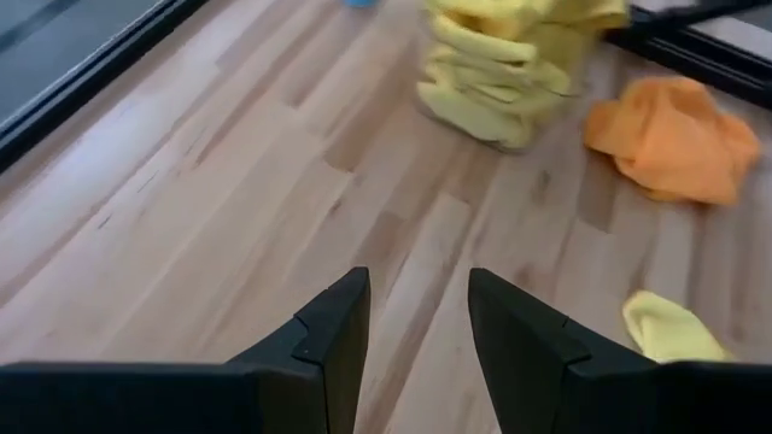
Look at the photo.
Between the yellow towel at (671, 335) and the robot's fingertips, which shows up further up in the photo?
the robot's fingertips

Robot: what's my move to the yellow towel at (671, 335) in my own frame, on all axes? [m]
right: 0.243, then down: 0.161, then forward: 0.195

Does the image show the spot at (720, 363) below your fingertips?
yes

